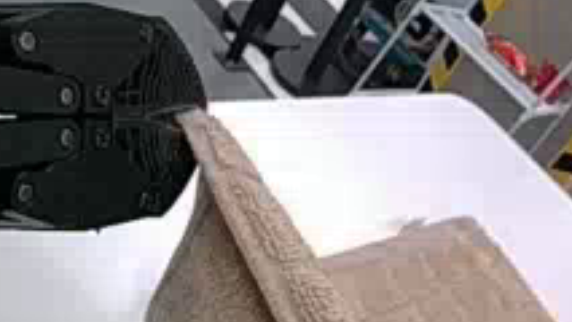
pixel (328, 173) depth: 35.9 cm
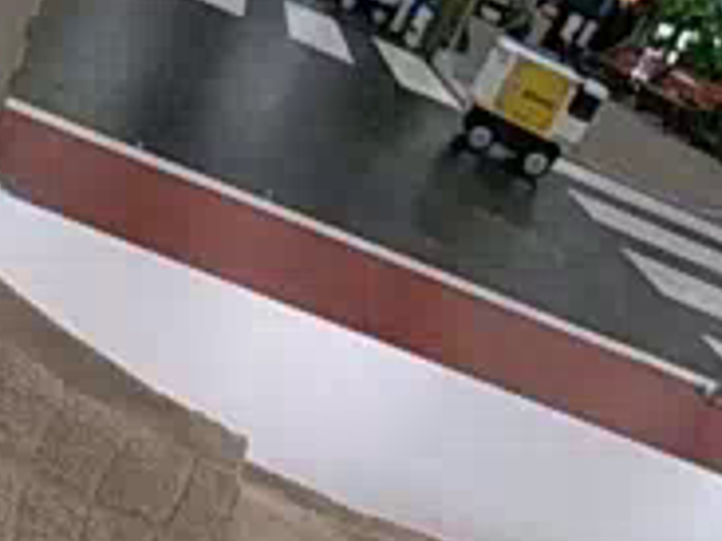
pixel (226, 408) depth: 43.6 cm
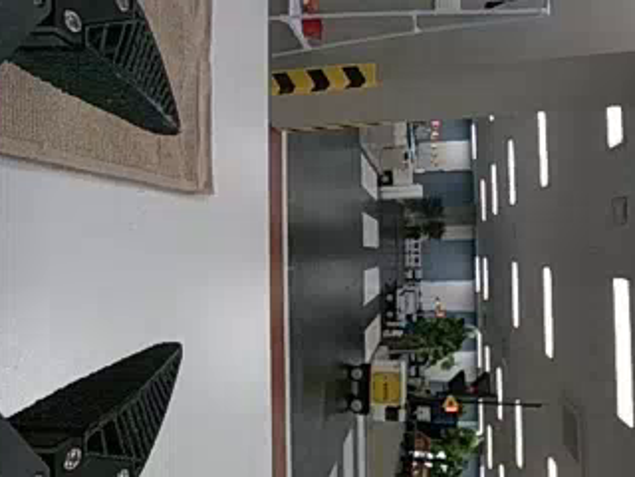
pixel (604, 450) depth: 399.2 cm
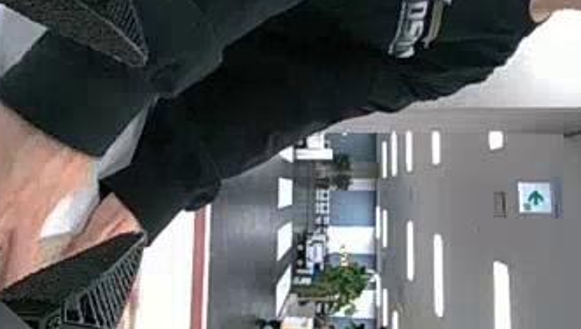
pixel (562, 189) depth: 279.4 cm
